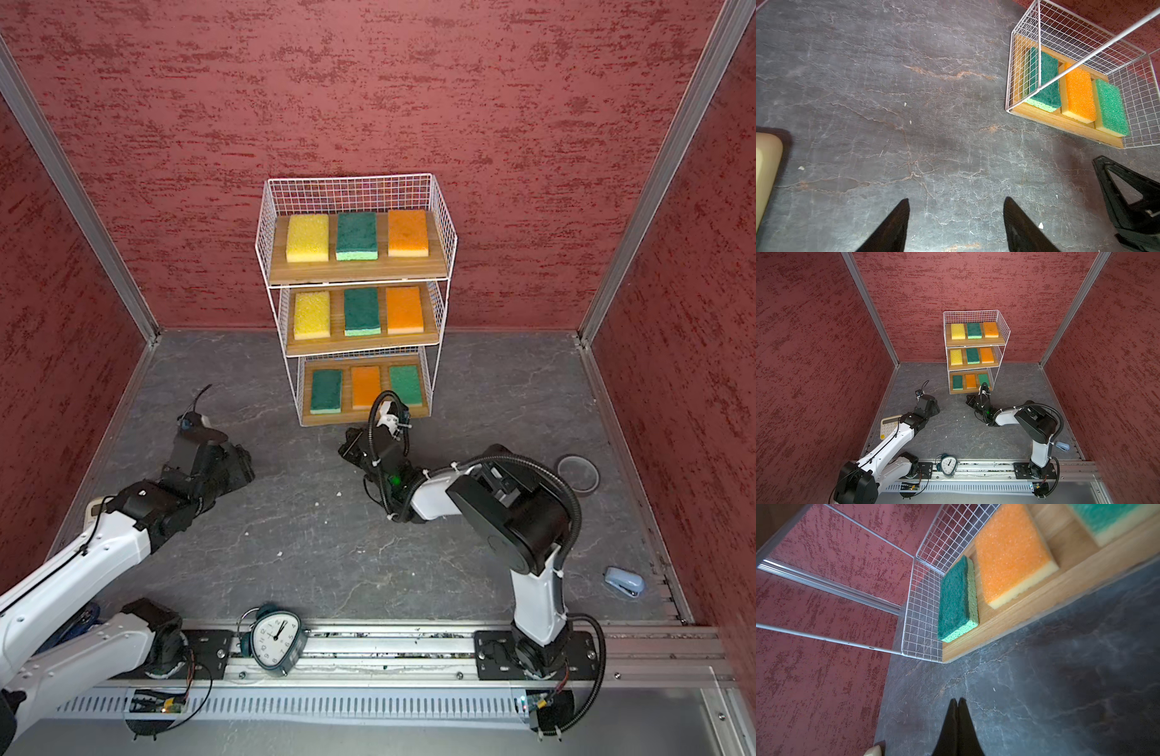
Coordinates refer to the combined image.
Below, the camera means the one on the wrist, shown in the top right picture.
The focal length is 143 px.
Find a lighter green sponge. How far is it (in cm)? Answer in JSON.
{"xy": [1111, 106], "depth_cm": 32.1}
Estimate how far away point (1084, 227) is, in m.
0.255
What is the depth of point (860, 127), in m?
0.201
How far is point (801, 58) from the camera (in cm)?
20.4
